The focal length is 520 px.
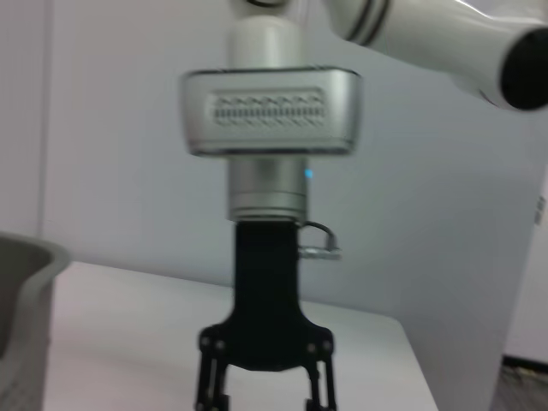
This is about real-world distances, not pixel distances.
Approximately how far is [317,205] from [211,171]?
0.173m

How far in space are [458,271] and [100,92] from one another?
24.53 inches

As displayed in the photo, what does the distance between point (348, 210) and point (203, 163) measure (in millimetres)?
238

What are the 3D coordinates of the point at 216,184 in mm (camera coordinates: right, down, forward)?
(-83, -39, 823)

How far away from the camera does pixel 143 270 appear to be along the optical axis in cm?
86.2

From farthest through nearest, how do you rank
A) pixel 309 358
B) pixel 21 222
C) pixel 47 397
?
1. pixel 21 222
2. pixel 47 397
3. pixel 309 358

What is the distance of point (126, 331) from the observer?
2.091ft

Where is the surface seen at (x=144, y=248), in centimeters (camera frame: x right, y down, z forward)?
(-20.3, 6.5, 85.6)

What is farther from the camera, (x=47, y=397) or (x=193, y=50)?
(x=193, y=50)

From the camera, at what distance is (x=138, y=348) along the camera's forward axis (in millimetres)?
600

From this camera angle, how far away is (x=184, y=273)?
85.6cm

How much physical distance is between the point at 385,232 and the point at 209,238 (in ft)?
0.917

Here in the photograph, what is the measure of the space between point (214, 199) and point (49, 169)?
0.273 meters

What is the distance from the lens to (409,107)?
2.555 feet

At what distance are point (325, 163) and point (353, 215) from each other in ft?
0.301

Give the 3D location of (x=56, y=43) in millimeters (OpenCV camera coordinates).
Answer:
(-326, -256, 810)

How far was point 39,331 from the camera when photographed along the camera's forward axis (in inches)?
10.89

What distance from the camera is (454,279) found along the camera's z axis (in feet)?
2.686

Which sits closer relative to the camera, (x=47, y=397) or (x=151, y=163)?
(x=47, y=397)

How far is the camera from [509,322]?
82.3 centimetres

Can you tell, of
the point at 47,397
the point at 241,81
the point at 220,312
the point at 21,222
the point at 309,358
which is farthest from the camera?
the point at 21,222

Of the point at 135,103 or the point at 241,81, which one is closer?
the point at 241,81

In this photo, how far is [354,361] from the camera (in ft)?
2.138
